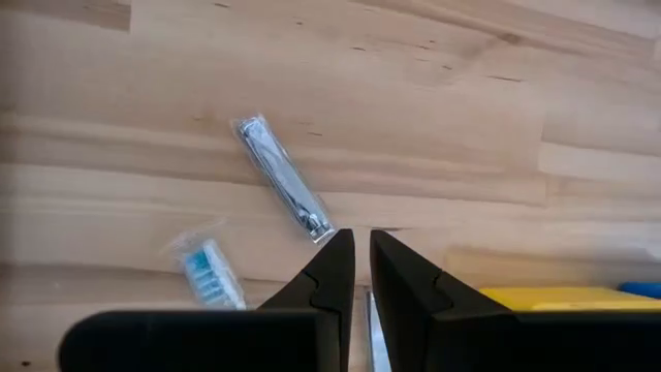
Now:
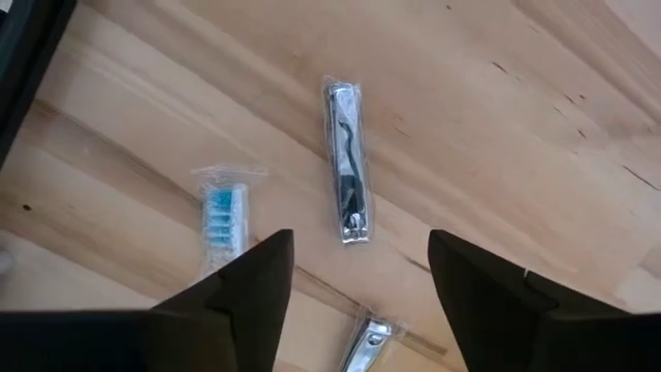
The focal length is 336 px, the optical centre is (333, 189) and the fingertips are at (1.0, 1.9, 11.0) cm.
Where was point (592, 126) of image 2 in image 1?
[451, 58]
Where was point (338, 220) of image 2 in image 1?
[301, 227]
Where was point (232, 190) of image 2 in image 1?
[203, 248]
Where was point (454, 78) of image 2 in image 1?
[331, 73]
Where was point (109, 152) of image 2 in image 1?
[79, 274]
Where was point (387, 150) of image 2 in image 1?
[311, 153]
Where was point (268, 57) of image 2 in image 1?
[177, 129]
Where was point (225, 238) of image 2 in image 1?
[218, 290]
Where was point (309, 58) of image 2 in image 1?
[211, 113]
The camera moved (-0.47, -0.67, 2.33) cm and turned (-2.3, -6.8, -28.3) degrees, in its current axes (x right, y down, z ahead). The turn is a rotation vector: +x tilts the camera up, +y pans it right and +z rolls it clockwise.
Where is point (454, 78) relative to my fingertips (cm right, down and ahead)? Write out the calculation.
Match in image 1: (331, 73)
Lens distortion: small
Corrected for the turn = (331, 73) rotated by (2.3, 6.8, 28.3) degrees = (430, 79)
Shift in x = 430 − 454 = -24 px
Pixels from centre = 430 − 333 = 97 px
Depth = (focal length × move right − pixels from centre × move ahead) / shift = (336 × (-0.47) − 97 × 2.33) / (-24) = (-157.92 − 226.01) / (-24) = -383.93 / (-24) = 16.0 cm
Right of the camera = (x − centre x) × depth / focal length = (454 − 333) × 16.0 / 336 = 5.8 cm
Down from the camera = (y − centre y) × depth / focal length = (78 − 189) × 16.0 / 336 = -5.3 cm
From the fingertips = (right, down, depth) − fingertips = (5.8, -5.3, 16.0) − (1.0, 1.9, 11.0) = (4.8, -7.2, 5.0) cm
Between the fingers? no
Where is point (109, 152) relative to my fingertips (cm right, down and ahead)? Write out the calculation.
Match in image 1: (79, 274)
Lens distortion: small
Corrected for the turn = (79, 274) rotated by (2.3, 6.8, 28.3) degrees = (130, 144)
Shift in x = 130 − 109 = 21 px
Pixels from centre = 130 − 333 = -203 px
Depth = (focal length × move right − pixels from centre × move ahead) / shift = (336 × (-0.47) − (-203) × 2.33) / 21 = (-157.92 − (-472.99)) / 21 = 315.07 / 21 = 15.0 cm
Right of the camera = (x − centre x) × depth / focal length = (109 − 333) × 15.0 / 336 = -10.0 cm
Down from the camera = (y − centre y) × depth / focal length = (152 − 189) × 15.0 / 336 = -1.7 cm
From the fingertips = (right, down, depth) − fingertips = (-10.0, -1.7, 15.0) − (1.0, 1.9, 11.0) = (-11.0, -3.6, 4.0) cm
Between the fingers? no
